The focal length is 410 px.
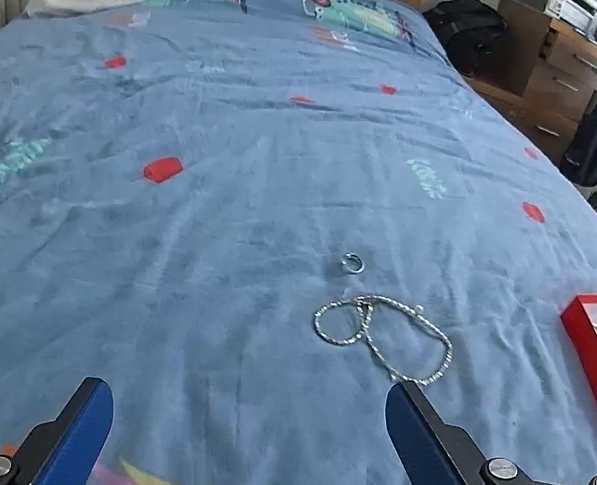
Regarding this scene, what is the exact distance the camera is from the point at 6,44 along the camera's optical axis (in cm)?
70.9

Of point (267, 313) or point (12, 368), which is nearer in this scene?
point (12, 368)

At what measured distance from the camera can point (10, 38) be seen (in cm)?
74.7

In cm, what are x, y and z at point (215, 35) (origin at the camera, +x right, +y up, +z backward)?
(-17.9, 48.8, -85.2)

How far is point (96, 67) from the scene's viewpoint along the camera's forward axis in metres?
0.619

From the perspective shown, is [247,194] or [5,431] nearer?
[5,431]

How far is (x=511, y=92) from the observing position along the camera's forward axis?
159.5 cm

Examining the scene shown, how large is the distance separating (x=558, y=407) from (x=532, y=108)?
1750 mm

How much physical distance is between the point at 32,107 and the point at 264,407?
21.18 inches

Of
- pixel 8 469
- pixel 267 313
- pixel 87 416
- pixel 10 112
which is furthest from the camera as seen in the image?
pixel 10 112

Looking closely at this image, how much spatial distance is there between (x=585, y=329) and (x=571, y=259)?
17.5 centimetres

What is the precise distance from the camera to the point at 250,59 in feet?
2.496

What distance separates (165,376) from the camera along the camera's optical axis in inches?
10.20

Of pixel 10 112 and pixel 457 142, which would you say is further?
pixel 457 142

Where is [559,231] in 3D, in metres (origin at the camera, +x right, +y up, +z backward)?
(0.427, 0.027, -0.566)

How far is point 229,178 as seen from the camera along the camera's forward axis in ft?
1.435

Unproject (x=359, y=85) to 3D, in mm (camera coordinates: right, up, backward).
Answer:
(127, 317, -775)

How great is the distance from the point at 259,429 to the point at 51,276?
0.681ft

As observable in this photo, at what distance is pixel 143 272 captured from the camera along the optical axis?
0.318m

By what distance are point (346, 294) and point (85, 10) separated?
1.114m

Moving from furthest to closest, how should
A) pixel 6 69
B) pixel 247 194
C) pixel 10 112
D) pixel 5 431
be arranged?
1. pixel 6 69
2. pixel 10 112
3. pixel 247 194
4. pixel 5 431

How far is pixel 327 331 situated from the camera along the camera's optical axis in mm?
320

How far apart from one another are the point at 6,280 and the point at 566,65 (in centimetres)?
203.5
